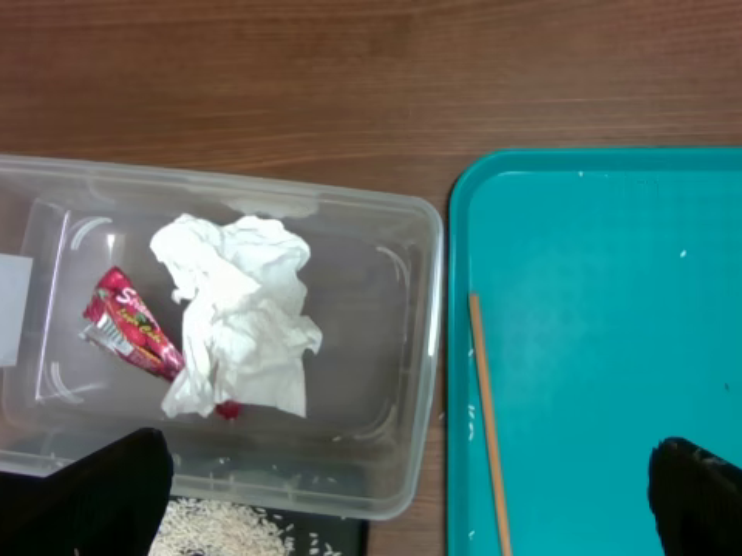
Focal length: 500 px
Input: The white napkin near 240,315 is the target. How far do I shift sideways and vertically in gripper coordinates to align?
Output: Left: 112 millimeters, down: 93 millimeters
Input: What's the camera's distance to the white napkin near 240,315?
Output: 327 millimeters
